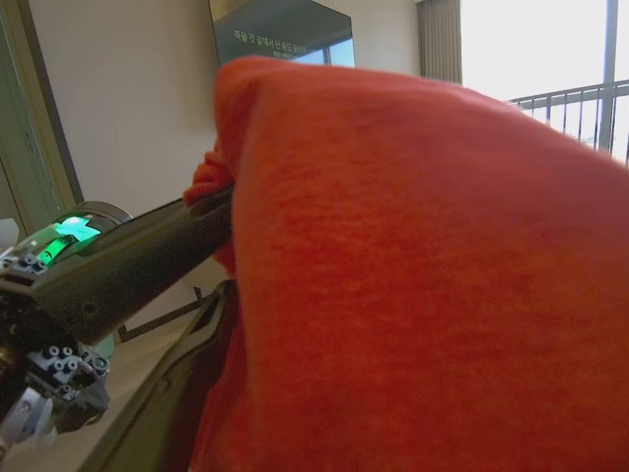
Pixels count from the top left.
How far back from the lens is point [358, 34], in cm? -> 250.4cm
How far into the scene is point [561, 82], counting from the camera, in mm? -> 2819mm
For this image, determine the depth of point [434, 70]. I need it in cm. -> 314.2cm
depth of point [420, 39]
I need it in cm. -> 317.0cm
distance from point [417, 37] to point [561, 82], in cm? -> 132.7cm
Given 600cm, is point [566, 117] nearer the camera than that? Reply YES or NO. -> YES
